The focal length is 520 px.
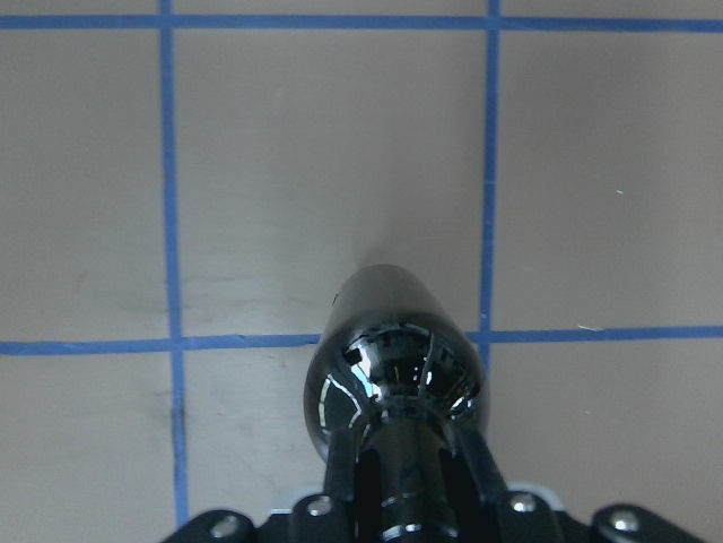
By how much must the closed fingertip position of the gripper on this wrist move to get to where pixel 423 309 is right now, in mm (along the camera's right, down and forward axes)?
(11, -43, 46)

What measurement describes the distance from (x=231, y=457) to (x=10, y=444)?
6.78 inches

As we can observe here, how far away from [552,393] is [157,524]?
33.6 centimetres

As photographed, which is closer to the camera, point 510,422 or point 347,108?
point 347,108

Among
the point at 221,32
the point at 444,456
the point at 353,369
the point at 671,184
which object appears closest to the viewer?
the point at 444,456

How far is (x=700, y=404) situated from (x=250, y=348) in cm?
36.9

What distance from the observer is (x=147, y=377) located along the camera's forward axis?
0.407 metres

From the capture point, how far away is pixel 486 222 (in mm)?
404

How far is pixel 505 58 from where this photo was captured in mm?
391

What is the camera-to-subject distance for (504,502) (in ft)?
0.376

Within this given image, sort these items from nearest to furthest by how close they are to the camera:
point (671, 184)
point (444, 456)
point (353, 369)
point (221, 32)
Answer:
point (444, 456) < point (353, 369) < point (221, 32) < point (671, 184)

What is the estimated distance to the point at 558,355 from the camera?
41.8cm

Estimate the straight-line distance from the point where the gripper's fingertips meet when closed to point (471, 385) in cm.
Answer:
4.4

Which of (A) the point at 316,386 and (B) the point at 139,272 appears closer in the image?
(A) the point at 316,386

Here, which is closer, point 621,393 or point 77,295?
point 77,295

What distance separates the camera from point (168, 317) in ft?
1.320

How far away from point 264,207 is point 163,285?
9.8 centimetres

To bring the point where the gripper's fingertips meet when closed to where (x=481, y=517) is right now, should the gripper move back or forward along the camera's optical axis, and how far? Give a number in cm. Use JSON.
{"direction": "back", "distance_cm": 3.9}

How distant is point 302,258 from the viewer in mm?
401

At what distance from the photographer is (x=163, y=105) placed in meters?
0.385

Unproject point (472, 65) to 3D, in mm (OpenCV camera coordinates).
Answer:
(80, -154, 391)

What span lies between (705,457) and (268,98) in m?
0.456

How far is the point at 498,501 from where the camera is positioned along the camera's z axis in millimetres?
116

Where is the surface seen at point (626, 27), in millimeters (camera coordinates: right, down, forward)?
(196, -183, 393)

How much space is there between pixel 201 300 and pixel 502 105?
27.3 cm

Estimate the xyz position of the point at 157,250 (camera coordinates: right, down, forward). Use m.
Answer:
(-0.158, -0.015, 0.396)

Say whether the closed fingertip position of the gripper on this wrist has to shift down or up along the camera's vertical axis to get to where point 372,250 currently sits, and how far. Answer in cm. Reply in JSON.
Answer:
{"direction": "up", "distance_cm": 7.4}
